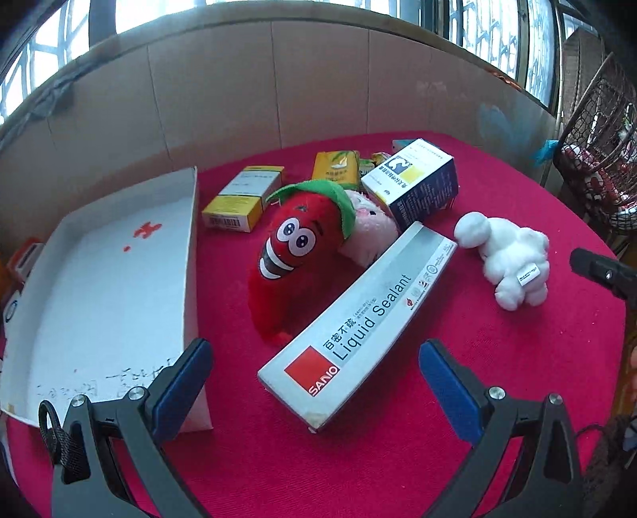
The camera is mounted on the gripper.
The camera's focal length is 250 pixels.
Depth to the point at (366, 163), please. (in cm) Around 32.8 cm
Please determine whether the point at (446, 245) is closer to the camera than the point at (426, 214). Yes
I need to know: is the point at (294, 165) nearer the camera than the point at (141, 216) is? No
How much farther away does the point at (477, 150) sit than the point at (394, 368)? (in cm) Around 29.8 cm
